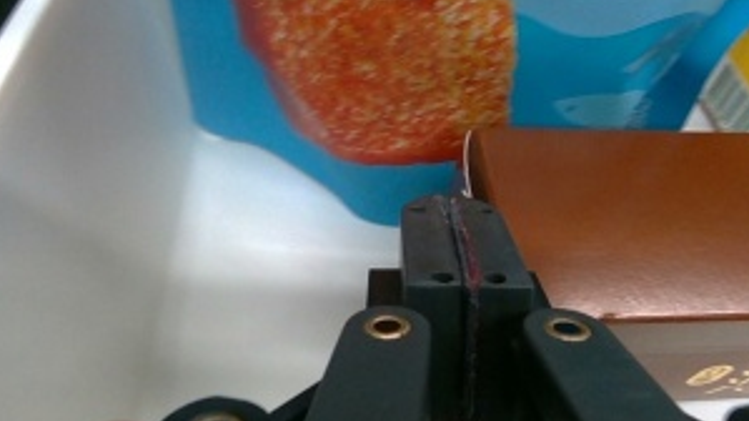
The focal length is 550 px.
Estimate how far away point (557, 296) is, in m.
0.09
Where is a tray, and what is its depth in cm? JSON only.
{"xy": [48, 221], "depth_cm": 9.7}
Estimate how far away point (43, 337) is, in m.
0.09
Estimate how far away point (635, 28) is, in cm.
11.8
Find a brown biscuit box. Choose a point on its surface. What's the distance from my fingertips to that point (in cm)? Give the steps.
Where the fingertips would meet: pixel (440, 247), depth ~ 11.4 cm
Brown biscuit box: pixel (715, 221), depth ~ 9.7 cm
Forward = object depth - fingertip depth = 9.7 - 11.4 = -1.7 cm
Right of the fingertips ~ 4.8 cm
Down from the fingertips ~ -0.6 cm
Total distance = sqrt(forward**2 + right**2 + down**2) = sqrt((-1.7)**2 + 4.8**2 + (-0.6)**2) = 5.1 cm
